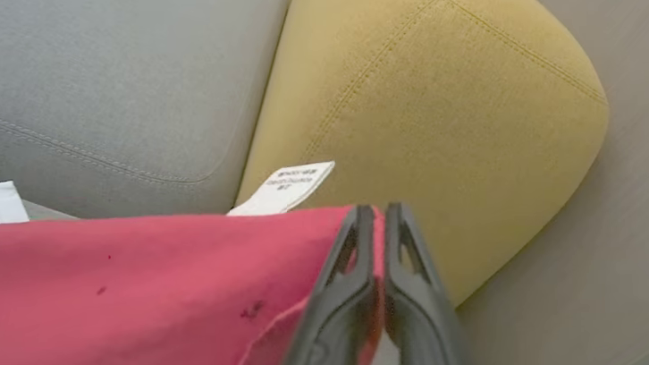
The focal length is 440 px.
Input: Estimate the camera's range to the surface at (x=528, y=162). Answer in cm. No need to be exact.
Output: about 41 centimeters
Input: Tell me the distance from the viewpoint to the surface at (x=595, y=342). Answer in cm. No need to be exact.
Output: about 40 centimeters
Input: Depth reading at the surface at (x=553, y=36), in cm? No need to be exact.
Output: about 39 centimeters
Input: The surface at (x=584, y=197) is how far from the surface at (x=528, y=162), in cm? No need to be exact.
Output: about 12 centimeters
